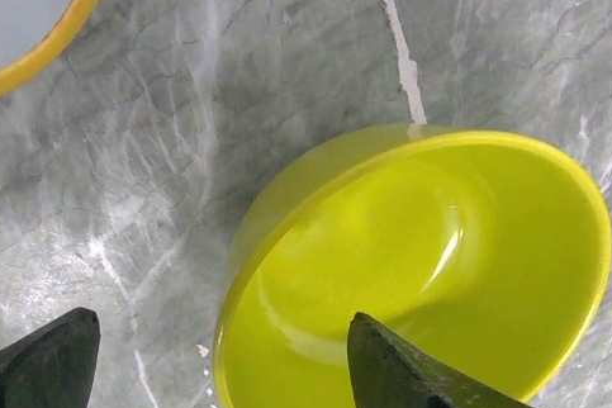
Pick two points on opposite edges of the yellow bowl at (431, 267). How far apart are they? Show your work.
Actual size: about 10.5 cm
Opposite edges: (213, 367), (601, 192)
Size in pixels = sqrt((601 - 213)^2 + (367 - 192)^2) = 426 px
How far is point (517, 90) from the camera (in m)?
0.17
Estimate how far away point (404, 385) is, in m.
0.10
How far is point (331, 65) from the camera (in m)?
0.16
